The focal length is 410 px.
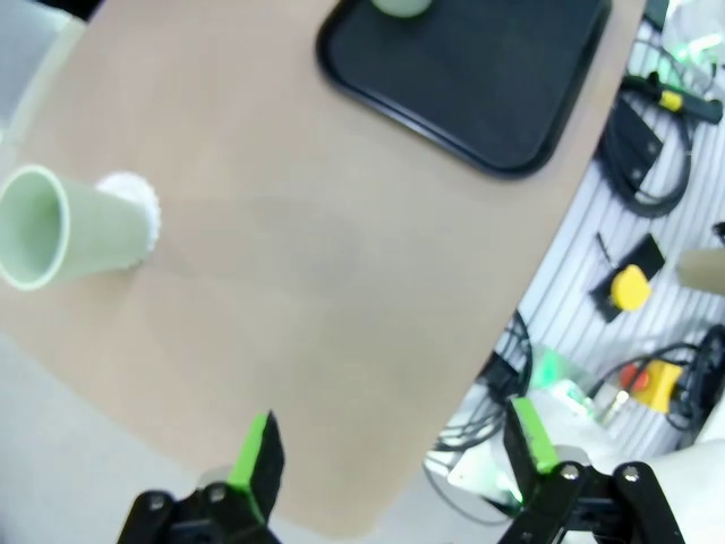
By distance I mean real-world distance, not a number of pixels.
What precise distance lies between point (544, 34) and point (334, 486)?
1.800ft

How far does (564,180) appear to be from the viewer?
1.264ft

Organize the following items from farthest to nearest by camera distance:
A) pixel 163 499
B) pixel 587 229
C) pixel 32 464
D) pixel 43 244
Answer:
pixel 32 464, pixel 587 229, pixel 43 244, pixel 163 499

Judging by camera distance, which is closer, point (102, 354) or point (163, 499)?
point (163, 499)

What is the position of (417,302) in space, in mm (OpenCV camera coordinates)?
(53, 23, 393)

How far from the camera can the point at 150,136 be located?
1.223 feet

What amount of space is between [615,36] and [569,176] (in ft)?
0.686

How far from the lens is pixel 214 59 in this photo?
0.368m

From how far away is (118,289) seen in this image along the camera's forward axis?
38.4 cm

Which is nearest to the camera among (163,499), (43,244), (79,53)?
(163,499)

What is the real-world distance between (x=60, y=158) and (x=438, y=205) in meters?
0.426

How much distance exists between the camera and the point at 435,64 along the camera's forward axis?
1.225 ft

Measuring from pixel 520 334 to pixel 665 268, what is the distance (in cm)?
29.3

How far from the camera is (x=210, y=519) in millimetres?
89

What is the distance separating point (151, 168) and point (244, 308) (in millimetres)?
175

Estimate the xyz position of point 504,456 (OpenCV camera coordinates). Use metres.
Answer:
(0.192, 0.239, 0.497)

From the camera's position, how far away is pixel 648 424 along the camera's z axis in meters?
0.552

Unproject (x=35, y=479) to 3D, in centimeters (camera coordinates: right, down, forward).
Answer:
(-125.1, 77.4, 107.8)

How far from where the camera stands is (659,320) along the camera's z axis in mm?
552

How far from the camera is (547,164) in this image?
15.10 inches

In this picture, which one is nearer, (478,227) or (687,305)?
(478,227)

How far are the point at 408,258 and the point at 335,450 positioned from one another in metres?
0.210

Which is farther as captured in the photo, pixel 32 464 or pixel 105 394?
pixel 32 464
